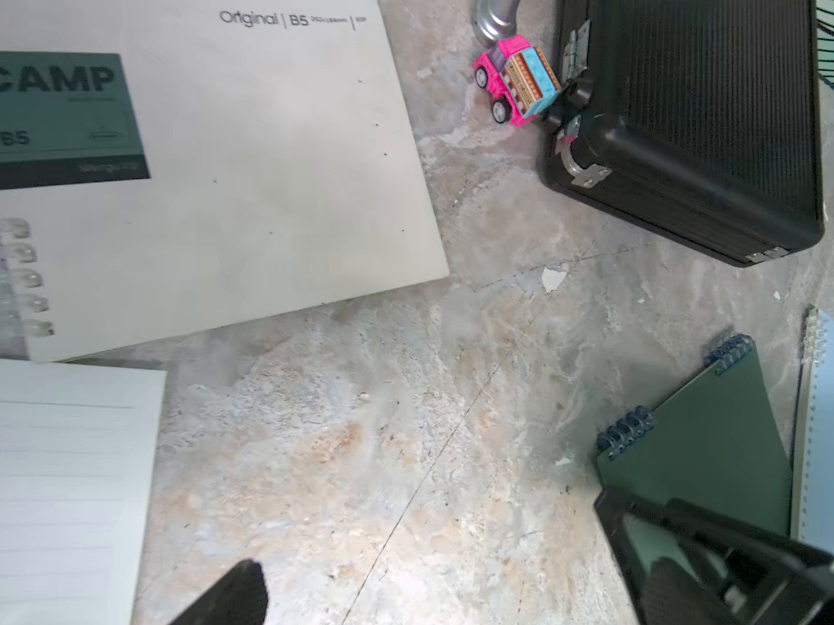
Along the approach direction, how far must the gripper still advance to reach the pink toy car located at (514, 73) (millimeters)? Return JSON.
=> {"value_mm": 215}
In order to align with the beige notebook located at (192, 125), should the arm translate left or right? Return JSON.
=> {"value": "left"}
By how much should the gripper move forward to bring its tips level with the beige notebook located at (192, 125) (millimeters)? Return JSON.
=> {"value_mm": 156}
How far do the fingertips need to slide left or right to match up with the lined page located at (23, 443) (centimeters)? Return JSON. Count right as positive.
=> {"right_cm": -17.3}
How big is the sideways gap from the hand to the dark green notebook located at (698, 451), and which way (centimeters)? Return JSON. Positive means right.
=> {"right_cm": 18.3}
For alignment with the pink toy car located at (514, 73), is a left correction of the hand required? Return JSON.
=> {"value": false}
